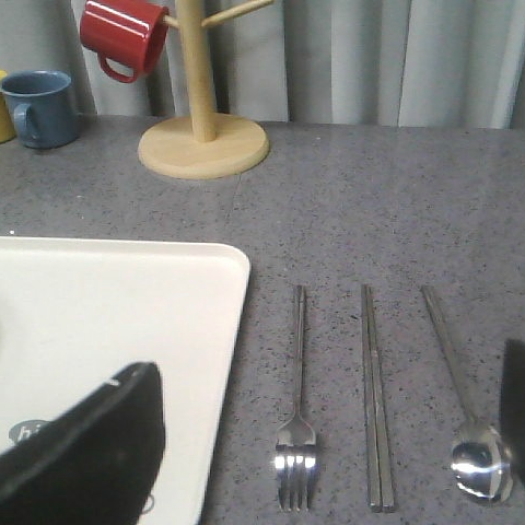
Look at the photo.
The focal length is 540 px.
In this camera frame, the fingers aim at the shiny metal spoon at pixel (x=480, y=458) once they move down.
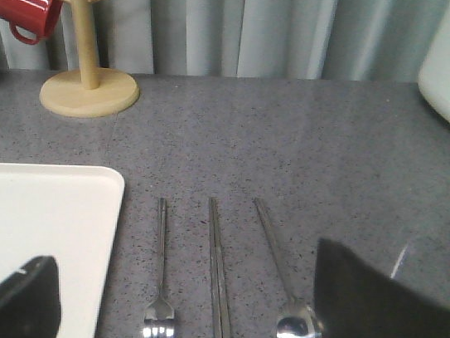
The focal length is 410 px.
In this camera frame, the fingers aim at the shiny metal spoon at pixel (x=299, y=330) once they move down.
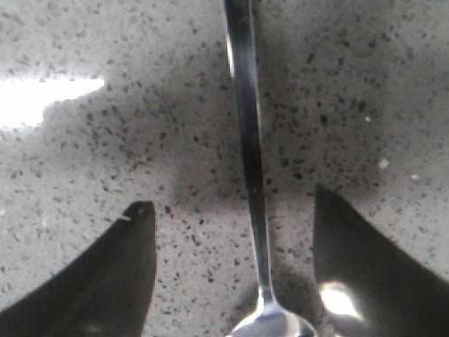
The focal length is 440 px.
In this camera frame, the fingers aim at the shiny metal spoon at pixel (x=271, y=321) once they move down.
